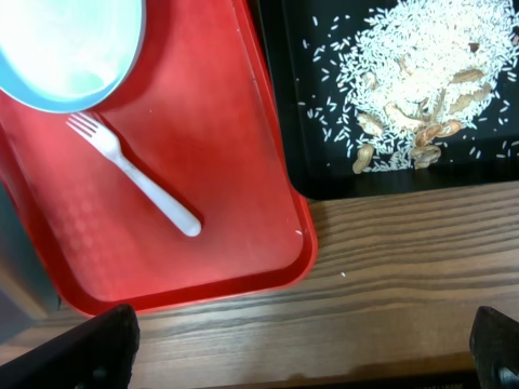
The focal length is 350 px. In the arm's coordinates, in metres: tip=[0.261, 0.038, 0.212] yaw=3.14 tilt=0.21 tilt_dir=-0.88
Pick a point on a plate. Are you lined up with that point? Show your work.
Plate: at (53, 48)
Spot straight below the gripper: (340, 169)
Error right in the picture ≈ -0.260 m
Error up in the picture ≈ 0.104 m
Picture right, in the arm's axes = (cos(yaw), sin(yaw)) = (cos(3.14), sin(3.14)) = (-1.000, 0.002)
Picture up, in the arm's axes = (-sin(yaw), cos(yaw)) = (-0.002, -1.000)
Move = error right × picture right + error up × picture up = -0.260 × (-1.000, 0.002) + 0.104 × (-0.002, -1.000) = (0.260, -0.105) m
Target = tip + move = (0.261, 0.038) + (0.260, -0.105) = (0.521, -0.067) m
Length of the move = √(0.260² + (-0.105)²) = 0.280 m
Lined up (within 0.02 m)? 0.280 ≥ 0.02, so no
